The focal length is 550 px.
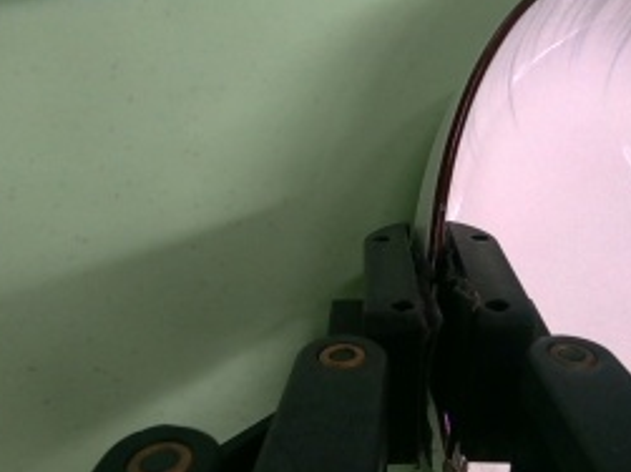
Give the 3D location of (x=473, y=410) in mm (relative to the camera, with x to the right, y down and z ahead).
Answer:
(23, 25, 76)

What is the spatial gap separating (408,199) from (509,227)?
0.029 meters

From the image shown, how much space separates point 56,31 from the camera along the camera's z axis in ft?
0.341

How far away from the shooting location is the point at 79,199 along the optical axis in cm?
10.3

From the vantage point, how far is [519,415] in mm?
74

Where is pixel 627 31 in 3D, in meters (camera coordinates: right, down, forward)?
(0.089, -0.058, 0.148)

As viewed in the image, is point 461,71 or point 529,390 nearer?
point 529,390

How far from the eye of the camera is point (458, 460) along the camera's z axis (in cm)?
8.0

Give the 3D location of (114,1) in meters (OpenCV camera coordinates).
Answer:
(-0.037, -0.044, 0.109)

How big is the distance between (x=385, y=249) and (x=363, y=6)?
6.9cm

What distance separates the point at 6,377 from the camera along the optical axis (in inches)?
3.76

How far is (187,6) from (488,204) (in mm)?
81

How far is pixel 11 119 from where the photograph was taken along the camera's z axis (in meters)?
0.100

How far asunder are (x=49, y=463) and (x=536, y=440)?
0.081m

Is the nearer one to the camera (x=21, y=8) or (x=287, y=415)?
(x=287, y=415)

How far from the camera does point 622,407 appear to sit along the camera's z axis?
0.188 feet

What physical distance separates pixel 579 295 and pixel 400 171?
0.231ft

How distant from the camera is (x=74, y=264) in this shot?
10.2 cm

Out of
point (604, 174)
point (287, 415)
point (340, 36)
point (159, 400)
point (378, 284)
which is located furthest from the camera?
point (604, 174)

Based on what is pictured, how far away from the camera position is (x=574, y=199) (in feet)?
0.513

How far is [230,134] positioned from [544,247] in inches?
3.58

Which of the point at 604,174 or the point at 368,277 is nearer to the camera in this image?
the point at 368,277

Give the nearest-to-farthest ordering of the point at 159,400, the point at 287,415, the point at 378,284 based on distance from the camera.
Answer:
the point at 287,415 < the point at 378,284 < the point at 159,400
